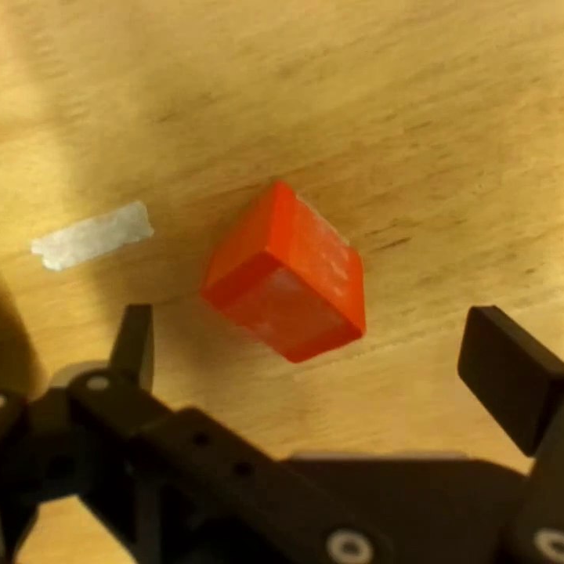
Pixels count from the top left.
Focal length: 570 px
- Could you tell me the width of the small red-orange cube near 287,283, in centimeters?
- 5 cm
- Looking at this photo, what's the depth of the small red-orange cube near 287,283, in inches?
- 6 in
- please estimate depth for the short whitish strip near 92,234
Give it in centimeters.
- 19 cm
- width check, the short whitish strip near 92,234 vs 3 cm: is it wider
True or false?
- False
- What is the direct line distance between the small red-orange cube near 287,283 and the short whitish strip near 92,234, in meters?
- 0.08 m
